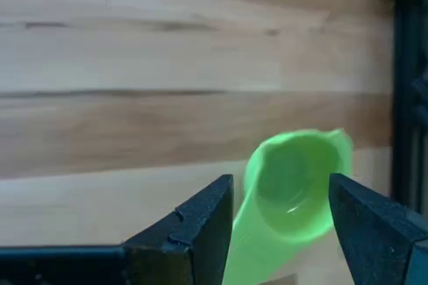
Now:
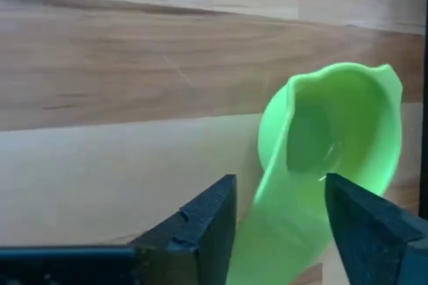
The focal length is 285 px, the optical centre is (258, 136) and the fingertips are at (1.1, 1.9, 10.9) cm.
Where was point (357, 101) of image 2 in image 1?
[321, 153]
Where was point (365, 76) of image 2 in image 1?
[319, 140]
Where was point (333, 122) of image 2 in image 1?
[304, 167]
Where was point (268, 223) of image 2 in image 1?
[244, 239]
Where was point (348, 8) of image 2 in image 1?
[323, 79]
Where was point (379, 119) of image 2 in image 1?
[334, 169]
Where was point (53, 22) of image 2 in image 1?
[112, 105]
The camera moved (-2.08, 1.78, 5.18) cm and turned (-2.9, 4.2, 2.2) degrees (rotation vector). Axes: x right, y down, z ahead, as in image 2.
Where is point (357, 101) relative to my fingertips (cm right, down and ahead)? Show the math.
Same point in image 1: (321, 153)
Lens distortion: small
Corrected for the turn = (321, 153) rotated by (2.9, -4.2, -2.2) degrees = (300, 136)
Shift in x = 300 − 357 = -57 px
Pixels from centre = 300 − 258 = 42 px
Depth = (focal length × move right − pixels from centre × move ahead) / shift = (285 × (-2.08) − 42 × 5.18) / (-57) = (-592.8 − 217.56) / (-57) = -810.36 / (-57) = 14.2 cm
Right of the camera = (x − centre x) × depth / focal length = (357 − 258) × 14.2 / 285 = 4.9 cm
Down from the camera = (y − centre y) × depth / focal length = (101 − 136) × 14.2 / 285 = -1.7 cm
Offset = (right, down, depth) − fingertips = (4.9, -1.7, 14.2) − (1.1, 1.9, 10.9) = (3.8, -3.6, 3.3) cm
If I closed now, would that point be between the fingertips? no
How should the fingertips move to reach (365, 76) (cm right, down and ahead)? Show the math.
Same point in image 1: (319, 140)
Lens distortion: small
Corrected for the turn = (319, 140) rotated by (2.9, -4.2, -2.2) degrees = (297, 124)
Shift in x = 297 − 365 = -68 px
Pixels from centre = 297 − 258 = 39 px
Depth = (focal length × move right − pixels from centre × move ahead) / shift = (285 × (-2.08) − 39 × 5.18) / (-68) = (-592.8 − 202.02) / (-68) = -794.82 / (-68) = 11.7 cm
Right of the camera = (x − centre x) × depth / focal length = (365 − 258) × 11.7 / 285 = 4.4 cm
Down from the camera = (y − centre y) × depth / focal length = (76 − 136) × 11.7 / 285 = -2.5 cm
Offset = (right, down, depth) − fingertips = (4.4, -2.5, 11.7) − (1.1, 1.9, 10.9) = (3.3, -4.4, 0.8) cm
If I closed now, would that point be between the fingertips? no
